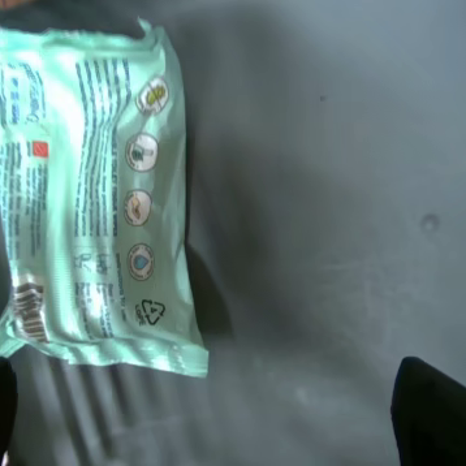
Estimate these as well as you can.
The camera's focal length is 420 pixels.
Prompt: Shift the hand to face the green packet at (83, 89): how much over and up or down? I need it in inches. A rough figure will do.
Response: 1 in left, 2 in up.

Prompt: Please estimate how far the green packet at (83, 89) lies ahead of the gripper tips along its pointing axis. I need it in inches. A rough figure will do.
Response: About 3 in.

